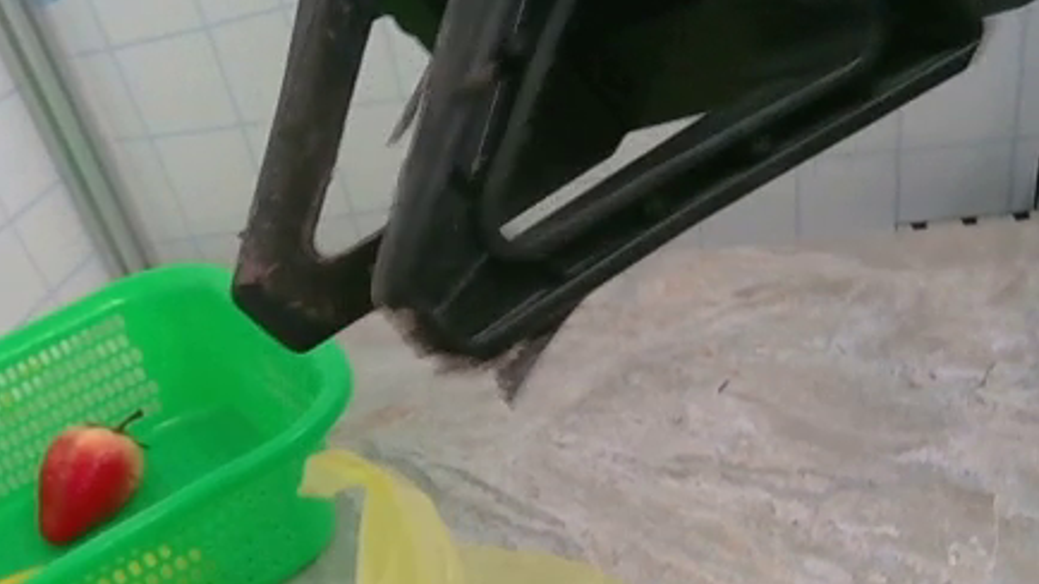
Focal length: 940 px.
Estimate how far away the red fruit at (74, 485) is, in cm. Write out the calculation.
True span ~ 5.6 cm
Endpoints: (39, 485), (140, 485)
Span in the image = 140 - 39 = 101 px
Distance = focal length * true span / span in the image = 940 * 5.6 / 101 = 52.1 cm
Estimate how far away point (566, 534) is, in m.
0.457
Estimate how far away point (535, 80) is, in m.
0.099
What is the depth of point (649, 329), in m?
0.583
